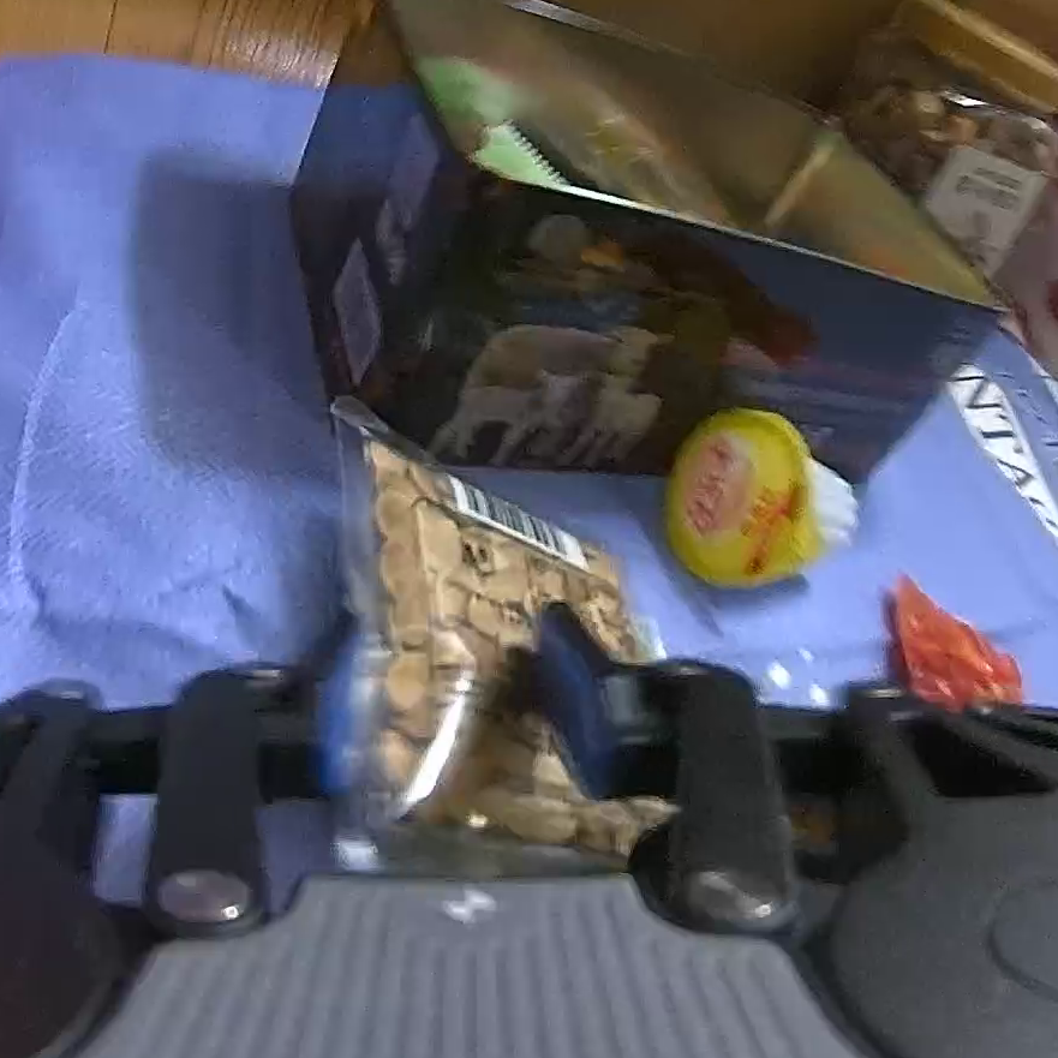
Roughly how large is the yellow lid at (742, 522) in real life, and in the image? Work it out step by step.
Physical size ≈ 4.7 cm
Edges: (727, 411), (751, 586)
Size in the image = √((751 − 727)² + (586 − 411)²) = 177 px
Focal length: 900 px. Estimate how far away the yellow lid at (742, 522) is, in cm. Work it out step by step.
Distance from the camera = focal length × physical size ÷ size in the image = 900 × 4.7 ÷ 177 = 23.9 cm
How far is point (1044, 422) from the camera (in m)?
0.388
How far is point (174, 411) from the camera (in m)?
0.199
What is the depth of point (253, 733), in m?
0.087
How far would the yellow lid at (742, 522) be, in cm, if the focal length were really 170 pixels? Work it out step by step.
Distance from the camera = focal length × physical size ÷ size in the image = 170 × 4.7 ÷ 177 = 4.5 cm
